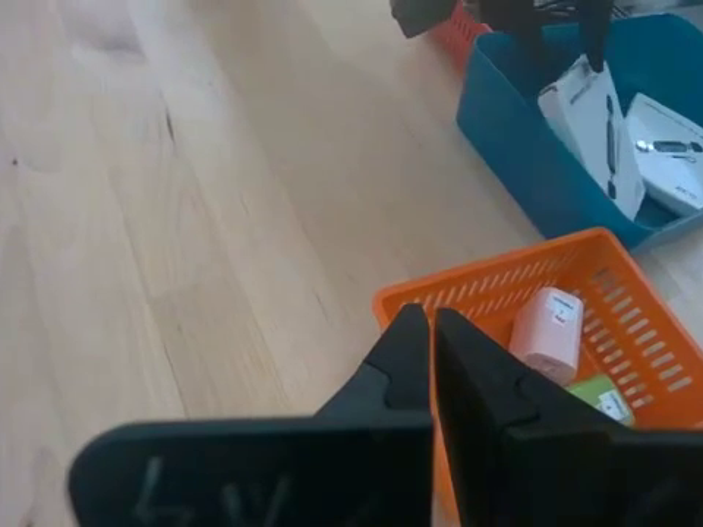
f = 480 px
estimated 3D distance, the pink block @ (551, 335) to the surface at (66, 321)	24.1cm
the pink block @ (551, 335) depth (from camera)	23.1cm
the surface at (608, 393) distance from viewpoint	22.6cm
the surface at (66, 321) depth	24.5cm
which farther the surface at (101, 44) or the surface at (624, 293)	The surface at (101, 44)
proximity winner the surface at (523, 243) vs the surface at (400, 37)	The surface at (523, 243)
